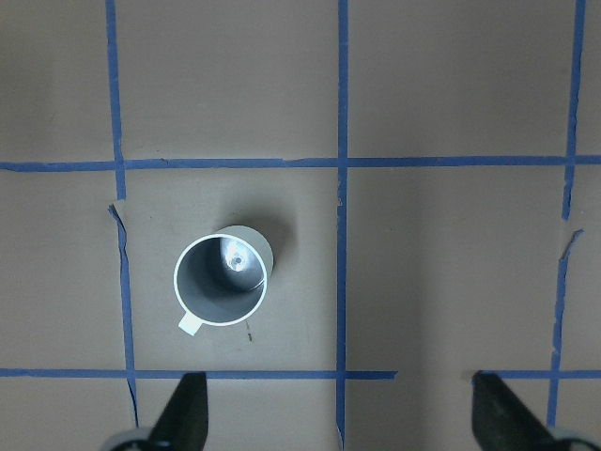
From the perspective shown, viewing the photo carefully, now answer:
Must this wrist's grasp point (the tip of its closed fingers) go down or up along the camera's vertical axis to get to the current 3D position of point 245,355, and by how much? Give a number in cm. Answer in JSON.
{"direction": "down", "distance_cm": 8.7}

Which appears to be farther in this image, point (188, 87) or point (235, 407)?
point (235, 407)

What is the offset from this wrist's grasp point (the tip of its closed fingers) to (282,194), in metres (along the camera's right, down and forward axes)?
(-0.035, -0.092, 0.308)

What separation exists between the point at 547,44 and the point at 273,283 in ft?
1.24

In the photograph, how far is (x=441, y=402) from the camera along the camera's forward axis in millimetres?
493

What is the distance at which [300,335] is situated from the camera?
487 millimetres

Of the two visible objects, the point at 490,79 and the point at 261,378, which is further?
the point at 261,378

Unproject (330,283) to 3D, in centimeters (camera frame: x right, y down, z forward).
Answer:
(3.0, 6.2, 47.9)

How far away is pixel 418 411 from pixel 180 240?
1.080 feet

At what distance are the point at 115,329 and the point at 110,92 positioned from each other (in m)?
0.26

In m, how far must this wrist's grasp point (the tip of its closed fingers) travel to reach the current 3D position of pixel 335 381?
0.35

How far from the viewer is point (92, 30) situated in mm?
451

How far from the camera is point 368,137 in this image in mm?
458

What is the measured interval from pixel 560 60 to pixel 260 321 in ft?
1.37

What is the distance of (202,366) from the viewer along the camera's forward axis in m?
0.49

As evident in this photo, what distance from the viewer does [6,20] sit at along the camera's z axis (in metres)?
0.45

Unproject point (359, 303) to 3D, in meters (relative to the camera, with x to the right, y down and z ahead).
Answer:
(0.062, 0.085, 0.481)

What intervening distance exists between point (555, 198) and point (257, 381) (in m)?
0.38

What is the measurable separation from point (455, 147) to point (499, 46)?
10.9 cm

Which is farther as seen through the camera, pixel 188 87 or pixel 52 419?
pixel 52 419

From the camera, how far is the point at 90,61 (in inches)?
17.89

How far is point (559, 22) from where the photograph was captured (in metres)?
0.44

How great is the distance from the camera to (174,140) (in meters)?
0.46

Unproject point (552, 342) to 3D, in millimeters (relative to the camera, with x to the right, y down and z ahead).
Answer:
(277, 128, 482)

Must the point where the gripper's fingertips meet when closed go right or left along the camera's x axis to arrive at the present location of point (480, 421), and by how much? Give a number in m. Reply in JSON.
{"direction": "right", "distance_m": 0.044}
